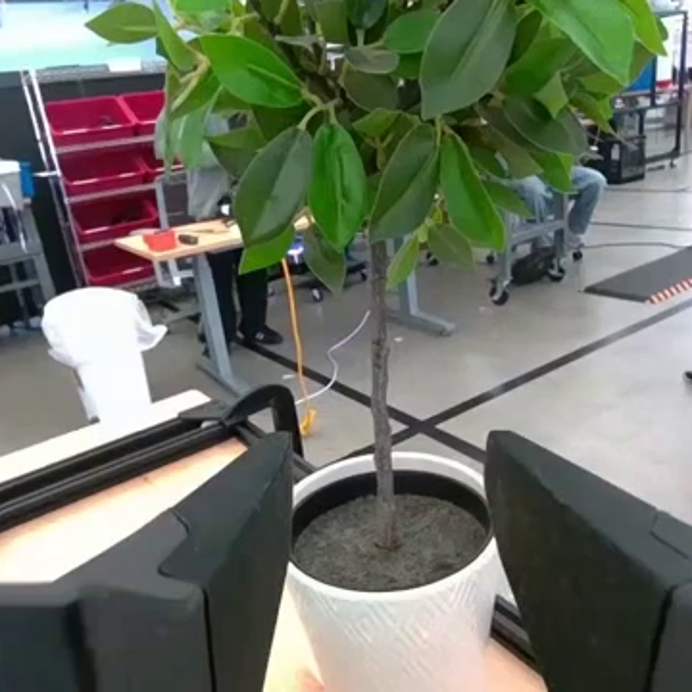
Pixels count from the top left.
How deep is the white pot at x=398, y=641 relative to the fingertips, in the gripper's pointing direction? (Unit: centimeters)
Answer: 13.7
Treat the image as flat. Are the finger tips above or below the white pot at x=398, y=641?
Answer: above
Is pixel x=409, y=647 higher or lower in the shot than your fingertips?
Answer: lower
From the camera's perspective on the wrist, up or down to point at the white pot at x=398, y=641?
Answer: down
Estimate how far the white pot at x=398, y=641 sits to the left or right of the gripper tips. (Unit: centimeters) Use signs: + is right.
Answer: +2.4
